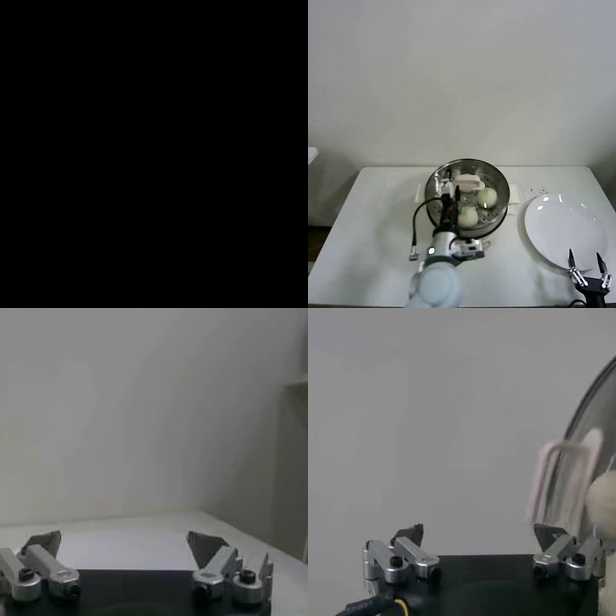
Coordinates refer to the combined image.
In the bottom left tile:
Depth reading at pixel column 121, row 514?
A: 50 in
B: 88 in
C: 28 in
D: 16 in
C: 28 in

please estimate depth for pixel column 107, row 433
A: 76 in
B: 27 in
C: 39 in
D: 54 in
B: 27 in

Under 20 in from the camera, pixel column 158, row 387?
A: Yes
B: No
B: No

